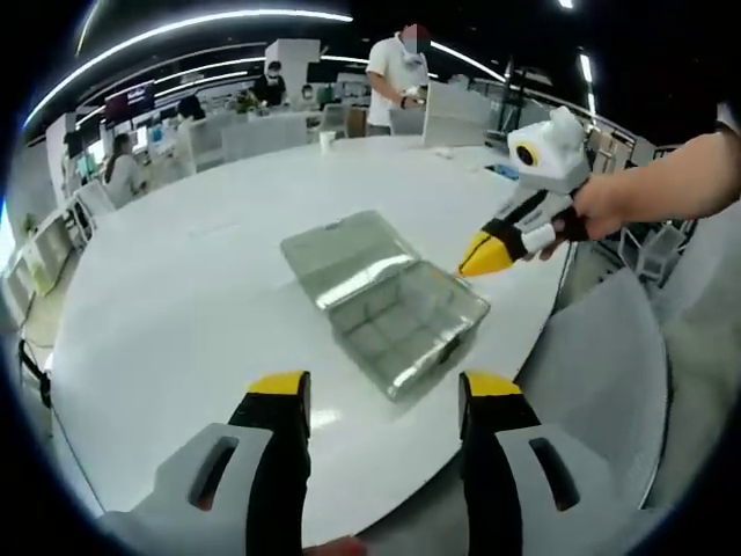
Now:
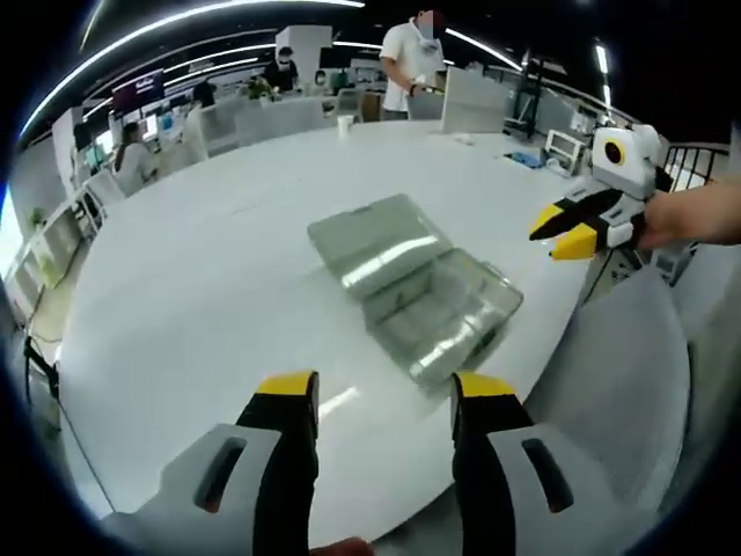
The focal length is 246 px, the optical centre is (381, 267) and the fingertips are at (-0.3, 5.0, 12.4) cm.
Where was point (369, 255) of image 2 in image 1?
[339, 269]
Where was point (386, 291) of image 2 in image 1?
[353, 303]
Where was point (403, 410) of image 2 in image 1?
[373, 416]
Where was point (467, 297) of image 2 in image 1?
[433, 308]
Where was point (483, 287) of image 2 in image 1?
[451, 299]
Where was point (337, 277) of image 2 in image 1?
[307, 291]
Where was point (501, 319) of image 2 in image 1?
[468, 328]
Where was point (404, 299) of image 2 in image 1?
[372, 311]
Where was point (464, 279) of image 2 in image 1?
[430, 291]
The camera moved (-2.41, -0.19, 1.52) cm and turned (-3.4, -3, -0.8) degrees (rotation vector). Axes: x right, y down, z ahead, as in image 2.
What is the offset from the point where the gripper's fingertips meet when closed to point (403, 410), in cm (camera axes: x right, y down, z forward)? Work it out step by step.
In image 1: (373, 416)
Lens distortion: too large to triangulate
Depth by eye ≈ 21.1 cm
Right of the camera ≈ 2.2 cm
Down from the camera ≈ 14.0 cm
From the fingertips = (right, down, depth) − fingertips = (2.2, 14.0, 21.1) − (-0.3, 5.0, 12.4) = (2.5, 9.0, 8.7) cm
Between the fingers? no
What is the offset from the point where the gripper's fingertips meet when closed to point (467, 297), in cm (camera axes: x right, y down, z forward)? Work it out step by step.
In image 1: (433, 308)
Lens distortion: too large to triangulate
Depth by eye ≈ 31.5 cm
Right of the camera ≈ 11.6 cm
Down from the camera ≈ 3.9 cm
From the fingertips = (right, down, depth) − fingertips = (11.6, 3.9, 31.5) − (-0.3, 5.0, 12.4) = (11.9, -1.1, 19.1) cm
Between the fingers? no
